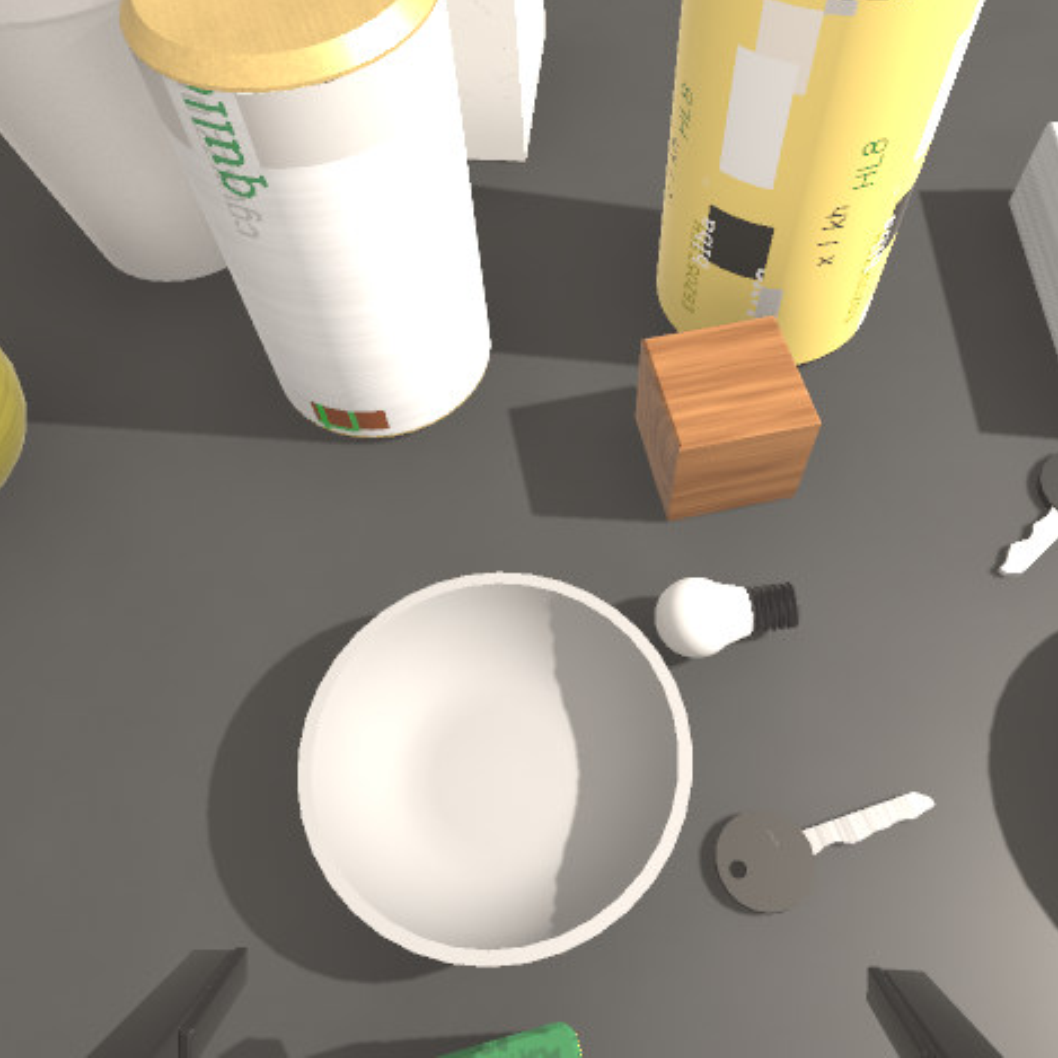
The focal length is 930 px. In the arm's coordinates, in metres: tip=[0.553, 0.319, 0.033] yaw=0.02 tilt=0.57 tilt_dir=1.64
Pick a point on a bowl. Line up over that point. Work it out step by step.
Bowl: pixel (495, 770)
Spot straight below the gripper: (567, 1007)
Error right in the image ≈ -0.017 m
Error up in the image ≈ 0.049 m
Image right, in the arm's axes = (cos(yaw), sin(yaw)) = (cos(0.02), sin(0.02)) = (1.000, 0.020)
Image up, in the arm's axes = (-sin(yaw), cos(yaw)) = (-0.020, 1.000)
Move = error right * image right + error up * image up = -0.017 * (1.000, 0.020) + 0.049 * (-0.020, 1.000) = (-0.018, 0.049) m
New position = tip + move = (0.553, 0.319) + (-0.018, 0.049) = (0.535, 0.368) m
Distance to move = sqrt((-0.018)^2 + 0.049^2) = 0.052 m
Already lined up (within 0.02 m)? 0.052 >= 0.02, so no
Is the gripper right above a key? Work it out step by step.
Key: pixel (795, 849)
Spot straight below the gripper: (567, 1007)
Error right in the image ≈ 0.052 m
Error up in the image ≈ 0.033 m
Image right, in the arm's axes = (cos(yaw), sin(yaw)) = (cos(0.02), sin(0.02)) = (1.000, 0.020)
Image up, in the arm's axes = (-sin(yaw), cos(yaw)) = (-0.020, 1.000)
Move = error right * image right + error up * image up = 0.052 * (1.000, 0.020) + 0.033 * (-0.020, 1.000) = (0.051, 0.034) m
New position = tip + move = (0.553, 0.319) + (0.051, 0.034) = (0.604, 0.353) m
Distance to move = sqrt(0.051^2 + 0.034^2) = 0.061 m
Lined up (within 0.02 m)? 0.061 >= 0.02, so no
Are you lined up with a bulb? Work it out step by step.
Bulb: pixel (720, 614)
Spot straight below the gripper: (567, 1007)
Error right in the image ≈ 0.037 m
Error up in the image ≈ 0.084 m
Image right, in the arm's axes = (cos(yaw), sin(yaw)) = (cos(0.02), sin(0.02)) = (1.000, 0.020)
Image up, in the arm's axes = (-sin(yaw), cos(yaw)) = (-0.020, 1.000)
Move = error right * image right + error up * image up = 0.037 * (1.000, 0.020) + 0.084 * (-0.020, 1.000) = (0.035, 0.085) m
New position = tip + move = (0.553, 0.319) + (0.035, 0.085) = (0.588, 0.404) m
Distance to move = sqrt(0.035^2 + 0.085^2) = 0.092 m
Lined up (within 0.02 m)? 0.092 >= 0.02, so no
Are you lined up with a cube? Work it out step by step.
Cube: pixel (723, 416)
Spot straight below the gripper: (567, 1007)
Error right in the image ≈ 0.039 m
Error up in the image ≈ 0.130 m
Image right, in the arm's axes = (cos(yaw), sin(yaw)) = (cos(0.02), sin(0.02)) = (1.000, 0.020)
Image up, in the arm's axes = (-sin(yaw), cos(yaw)) = (-0.020, 1.000)
Move = error right * image right + error up * image up = 0.039 * (1.000, 0.020) + 0.130 * (-0.020, 1.000) = (0.036, 0.131) m
New position = tip + move = (0.553, 0.319) + (0.036, 0.131) = (0.589, 0.450) m
Distance to move = sqrt(0.036^2 + 0.131^2) = 0.136 m
Lined up (within 0.02 m)? 0.136 >= 0.02, so no
